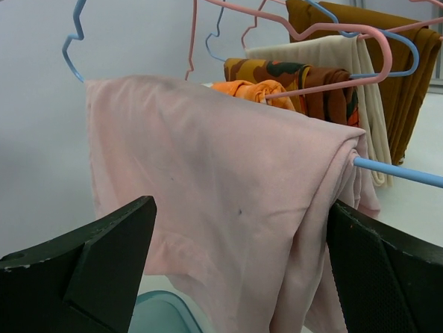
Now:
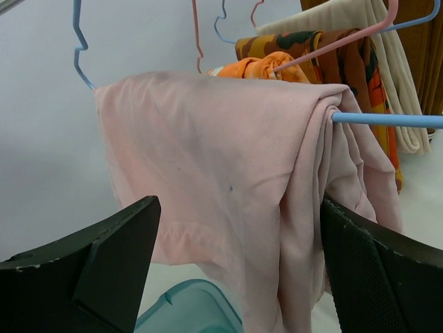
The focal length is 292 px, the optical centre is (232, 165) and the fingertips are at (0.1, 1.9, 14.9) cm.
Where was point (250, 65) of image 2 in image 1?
[242, 88]
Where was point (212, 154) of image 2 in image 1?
[223, 174]
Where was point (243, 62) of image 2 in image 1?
[235, 83]
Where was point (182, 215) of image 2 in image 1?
[165, 224]
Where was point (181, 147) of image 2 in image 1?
[181, 158]
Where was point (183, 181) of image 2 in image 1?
[174, 192]
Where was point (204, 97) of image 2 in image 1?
[221, 116]
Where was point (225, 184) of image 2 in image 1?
[234, 207]
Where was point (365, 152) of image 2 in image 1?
[362, 190]
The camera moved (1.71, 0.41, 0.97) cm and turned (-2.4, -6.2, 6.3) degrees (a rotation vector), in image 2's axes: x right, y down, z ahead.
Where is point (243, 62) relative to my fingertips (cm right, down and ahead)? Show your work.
In image 1: (235, 83)
Lens distortion: small
Corrected for the turn = (235, 83) rotated by (2.4, 6.2, -6.3) degrees = (257, 68)
Disparity in x = 257 - 243 = 14 px
Pixels from centre = 257 - 232 = 25 px
Depth = (focal length × move right - pixels from centre × move ahead) / disparity = (292 × 1.71 - 25 × 0.97) / 14 = (499.32 - 24.25) / 14 = 475.07 / 14 = 33.9 cm
Right of the camera = (x - centre x) × depth / focal length = (243 - 232) × 33.9 / 292 = 1.3 cm
Down from the camera = (y - centre y) × depth / focal length = (62 - 165) × 33.9 / 292 = -12.0 cm
From the fingertips = (right, down, depth) - fingertips = (1.3, -12.0, 33.9) - (0.1, 1.9, 14.9) = (1.2, -13.9, 19.0) cm
Between the fingers? no
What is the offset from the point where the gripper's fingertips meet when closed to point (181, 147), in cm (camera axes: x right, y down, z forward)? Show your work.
In image 1: (181, 158)
Lens distortion: small
Corrected for the turn = (181, 158) rotated by (2.4, 6.2, -6.3) degrees = (212, 150)
Disparity in x = 212 - 181 = 31 px
Pixels from centre = 212 - 232 = -20 px
Depth = (focal length × move right - pixels from centre × move ahead) / disparity = (292 × 1.71 - (-20) × 0.97) / 31 = (499.32 - (-19.4)) / 31 = 518.72 / 31 = 16.7 cm
Right of the camera = (x - centre x) × depth / focal length = (181 - 232) × 16.7 / 292 = -2.9 cm
Down from the camera = (y - centre y) × depth / focal length = (147 - 165) × 16.7 / 292 = -1.0 cm
From the fingertips = (right, down, depth) - fingertips = (-2.9, -1.0, 16.7) - (0.1, 1.9, 14.9) = (-3.0, -2.9, 1.8) cm
Between the fingers? no
